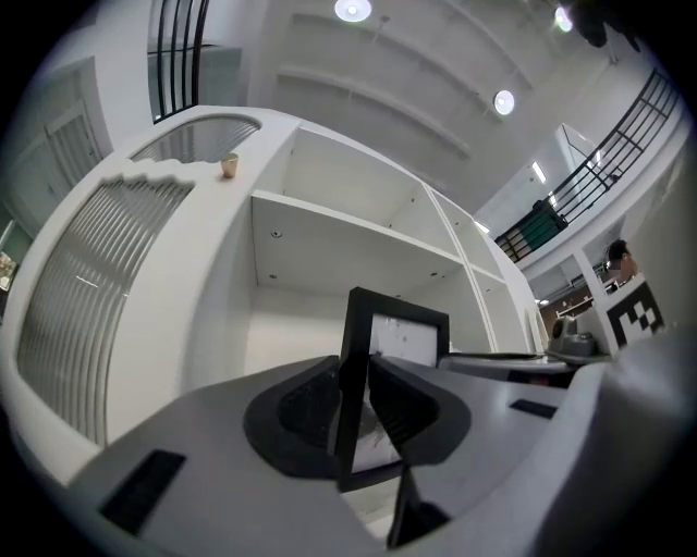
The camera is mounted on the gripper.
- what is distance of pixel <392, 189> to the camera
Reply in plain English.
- The camera sees pixel <392, 189> at a depth of 483 mm.
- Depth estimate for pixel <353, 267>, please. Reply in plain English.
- From where the picture was taken, pixel <353, 267> is about 298 mm away.
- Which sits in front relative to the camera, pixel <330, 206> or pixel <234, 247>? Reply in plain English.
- Of pixel <330, 206> and pixel <234, 247>, the camera is closer to pixel <234, 247>.
